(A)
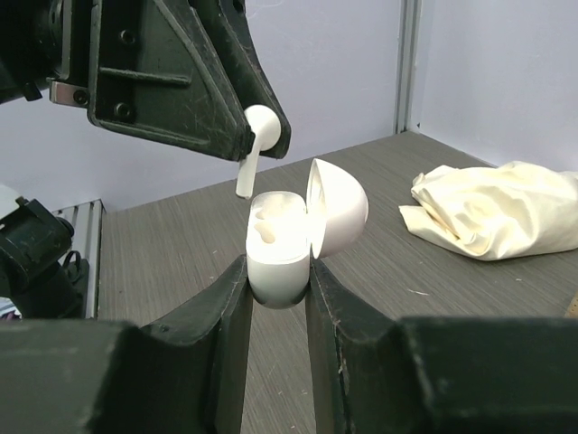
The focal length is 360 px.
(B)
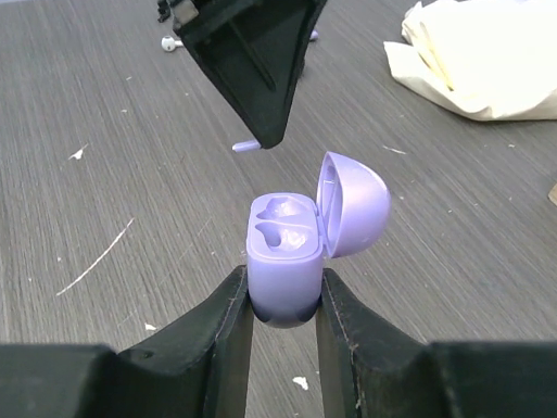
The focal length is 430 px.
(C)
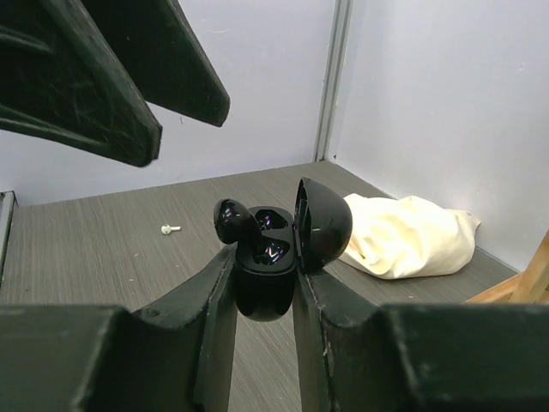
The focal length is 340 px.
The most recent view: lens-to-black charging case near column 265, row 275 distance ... 10.6 centimetres.
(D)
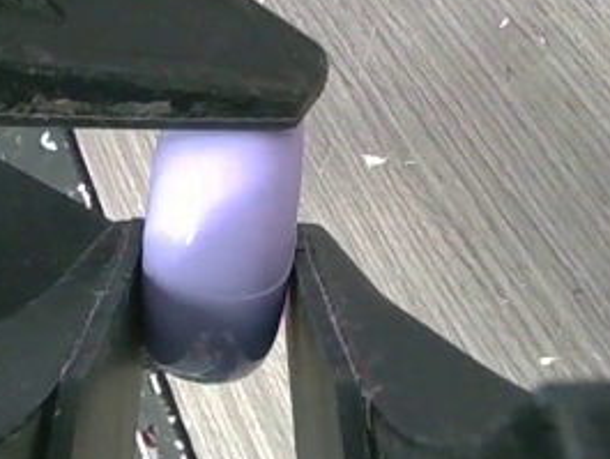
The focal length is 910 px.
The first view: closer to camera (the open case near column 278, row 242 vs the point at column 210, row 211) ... The open case near column 278, row 242.
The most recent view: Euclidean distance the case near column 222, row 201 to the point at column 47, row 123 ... 2.4 centimetres.
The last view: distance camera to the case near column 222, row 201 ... 11.2 centimetres.
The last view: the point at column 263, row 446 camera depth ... 30.3 centimetres.
